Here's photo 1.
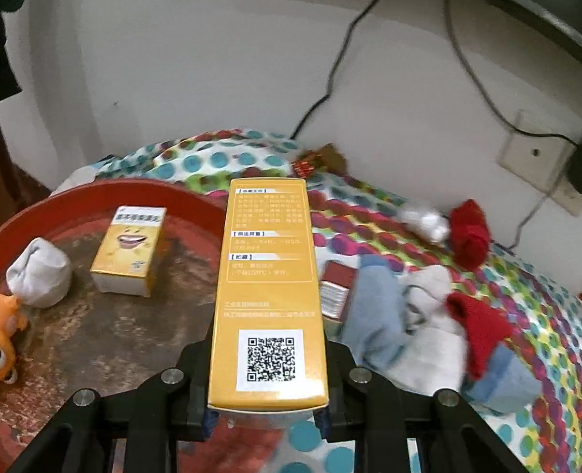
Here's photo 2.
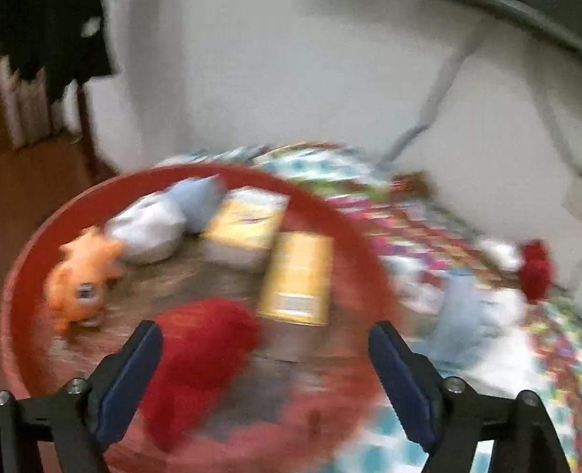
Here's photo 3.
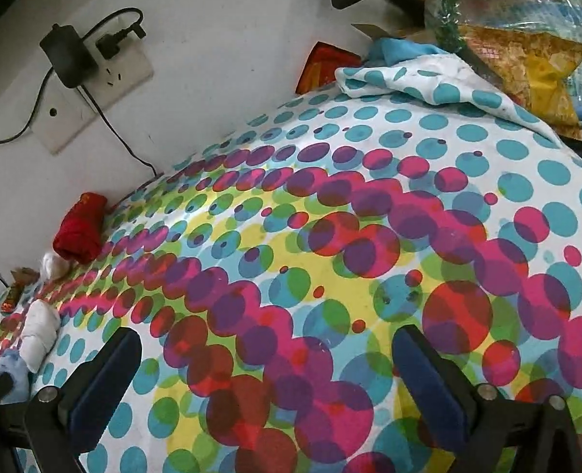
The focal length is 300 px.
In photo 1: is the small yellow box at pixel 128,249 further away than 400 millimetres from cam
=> No
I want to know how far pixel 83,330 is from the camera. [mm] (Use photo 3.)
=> 211 millimetres
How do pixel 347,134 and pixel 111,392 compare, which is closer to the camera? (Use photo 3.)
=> Pixel 111,392
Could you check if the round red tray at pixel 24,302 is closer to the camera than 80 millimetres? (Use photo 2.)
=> No
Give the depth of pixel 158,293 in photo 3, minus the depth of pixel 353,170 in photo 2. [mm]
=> -166 millimetres
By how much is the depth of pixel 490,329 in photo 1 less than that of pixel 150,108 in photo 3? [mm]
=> 108 millimetres
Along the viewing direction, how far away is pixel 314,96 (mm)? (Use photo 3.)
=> 319 millimetres
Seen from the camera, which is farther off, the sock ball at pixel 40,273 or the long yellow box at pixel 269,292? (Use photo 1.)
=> The sock ball
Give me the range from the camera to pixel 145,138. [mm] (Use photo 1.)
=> 584 millimetres
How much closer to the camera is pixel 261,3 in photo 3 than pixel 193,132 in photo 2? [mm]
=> 228 millimetres
